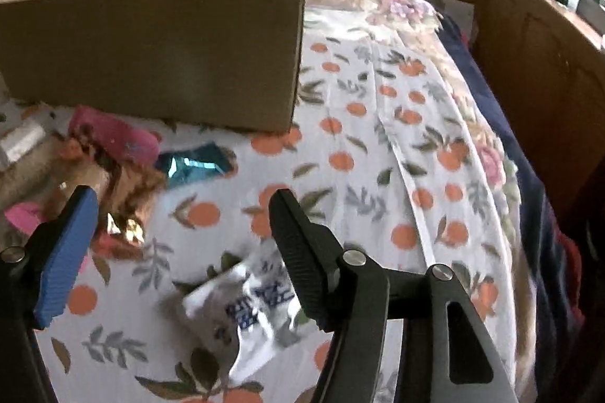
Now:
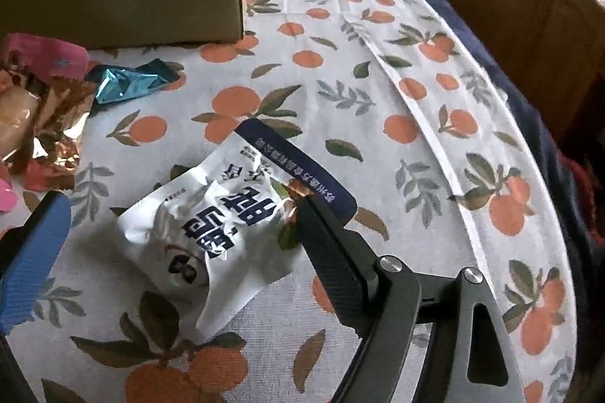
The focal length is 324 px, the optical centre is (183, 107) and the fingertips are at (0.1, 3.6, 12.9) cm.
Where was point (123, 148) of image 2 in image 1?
[182, 229]
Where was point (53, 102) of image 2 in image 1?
[126, 185]
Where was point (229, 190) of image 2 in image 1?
[261, 282]
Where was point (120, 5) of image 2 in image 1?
[184, 86]
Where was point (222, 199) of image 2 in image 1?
[254, 290]
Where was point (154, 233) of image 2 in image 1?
[204, 311]
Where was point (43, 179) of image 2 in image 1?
[115, 249]
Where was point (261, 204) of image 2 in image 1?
[282, 293]
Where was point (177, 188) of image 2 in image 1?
[224, 279]
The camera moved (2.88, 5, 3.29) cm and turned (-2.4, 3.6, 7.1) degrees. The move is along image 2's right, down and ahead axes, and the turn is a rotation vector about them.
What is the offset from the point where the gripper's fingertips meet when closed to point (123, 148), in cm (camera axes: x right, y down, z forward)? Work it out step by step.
Match in image 1: (182, 229)
Lens distortion: too large to triangulate
Estimated depth ≈ 17.5 cm
Right of the camera = (x - centre x) × depth / focal length = (123 - 183) × 17.5 / 324 = -3.2 cm
Down from the camera = (y - centre y) × depth / focal length = (148 - 107) × 17.5 / 324 = 2.2 cm
From the fingertips = (right, down, depth) - fingertips = (-3.2, 2.2, 17.5) - (0.1, 3.6, 12.9) = (-3.3, -1.4, 4.6) cm
Is that point where the fingertips would close? no
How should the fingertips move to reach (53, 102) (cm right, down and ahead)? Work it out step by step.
Match in image 1: (126, 185)
Lens distortion: small
Corrected for the turn = (126, 185) rotated by (2.4, -3.6, -7.1) degrees = (115, 179)
Shift in y = 179 - 102 = 77 px
Pixels from centre = 179 - 107 = 72 px
Depth = (focal length × move down - pixels from centre × move ahead) / shift = (324 × 5 - 72 × 3.29) / 77 = (1620 - 236.88) / 77 = 1383.12 / 77 = 18.0 cm
Right of the camera ≈ -7.6 cm
Down from the camera ≈ -0.3 cm
From the fingertips = (right, down, depth) - fingertips = (-7.6, -0.3, 18.0) - (0.1, 3.6, 12.9) = (-7.7, -3.9, 5.1) cm
Is that point where the fingertips would close? no
